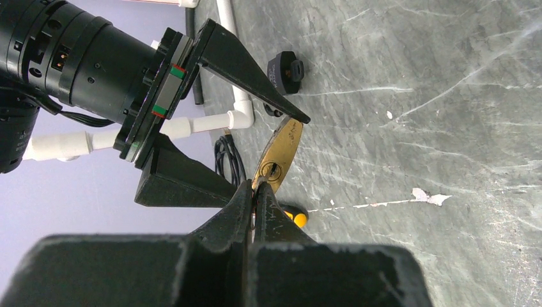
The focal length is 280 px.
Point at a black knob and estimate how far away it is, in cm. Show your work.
Position in the image: (297, 70)
Edge pixels: (297, 60), (297, 82)
Size in pixels = 82 - 60 = 22 px
Real size ≈ 2.7 cm
Distance from the camera = focal length × real size / size in pixels = 280 × 2.7 / 22 = 34.4 cm
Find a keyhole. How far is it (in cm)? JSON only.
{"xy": [271, 171], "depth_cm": 17.3}
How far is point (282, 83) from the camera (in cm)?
36.8
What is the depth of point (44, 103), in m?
0.17
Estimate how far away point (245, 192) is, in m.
0.12
